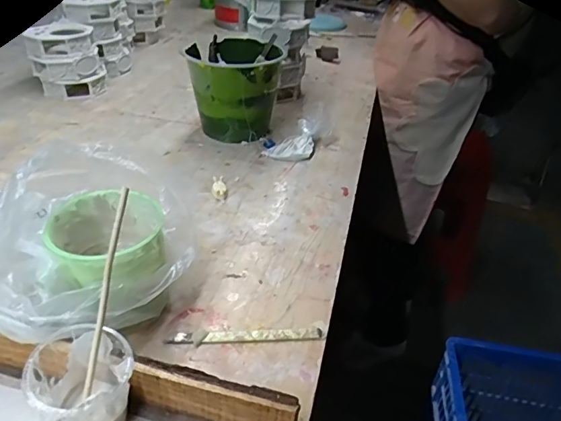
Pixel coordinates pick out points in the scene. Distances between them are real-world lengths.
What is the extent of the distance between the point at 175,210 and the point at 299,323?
0.559 feet

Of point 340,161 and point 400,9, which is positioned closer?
point 340,161

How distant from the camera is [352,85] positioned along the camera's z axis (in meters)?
0.946

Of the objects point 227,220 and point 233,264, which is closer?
point 233,264

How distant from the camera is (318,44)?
106.9 centimetres

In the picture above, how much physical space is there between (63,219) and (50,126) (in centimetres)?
39.4

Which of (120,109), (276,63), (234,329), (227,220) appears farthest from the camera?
(120,109)

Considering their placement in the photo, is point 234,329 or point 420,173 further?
point 420,173

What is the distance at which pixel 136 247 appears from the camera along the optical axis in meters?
0.380

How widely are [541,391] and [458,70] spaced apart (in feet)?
2.360

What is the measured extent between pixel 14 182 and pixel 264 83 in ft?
1.305

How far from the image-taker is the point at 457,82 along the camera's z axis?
879mm

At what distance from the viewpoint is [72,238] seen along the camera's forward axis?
1.390 ft

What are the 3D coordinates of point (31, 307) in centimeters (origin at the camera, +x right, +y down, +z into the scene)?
(-19.2, 7.5, 34.8)

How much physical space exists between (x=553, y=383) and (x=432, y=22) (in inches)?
31.55

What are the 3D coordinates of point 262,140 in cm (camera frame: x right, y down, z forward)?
(-3.0, -11.4, 73.8)

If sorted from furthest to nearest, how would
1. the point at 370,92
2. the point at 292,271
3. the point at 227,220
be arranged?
the point at 370,92
the point at 227,220
the point at 292,271

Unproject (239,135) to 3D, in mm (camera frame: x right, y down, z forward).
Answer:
(-66, -120, 720)

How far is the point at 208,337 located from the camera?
1.376ft

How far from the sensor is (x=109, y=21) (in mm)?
898

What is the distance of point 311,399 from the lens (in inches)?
14.86

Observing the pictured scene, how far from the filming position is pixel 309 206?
0.611m

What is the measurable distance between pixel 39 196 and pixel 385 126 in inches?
29.25
